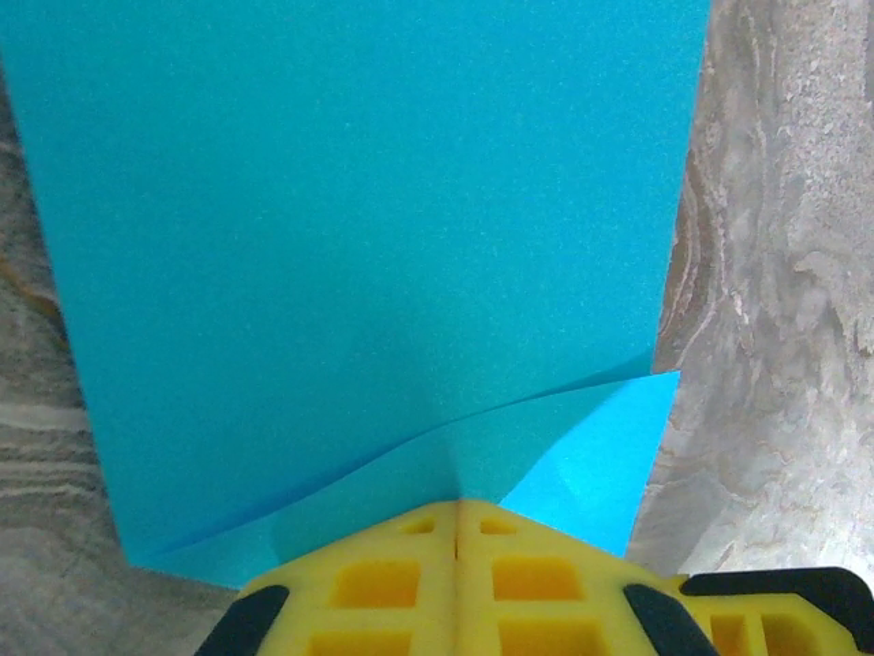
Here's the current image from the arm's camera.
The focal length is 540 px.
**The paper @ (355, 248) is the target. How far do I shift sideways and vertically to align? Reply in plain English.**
To aim the arm at the paper, jog it 13 millimeters left and 51 millimeters up.

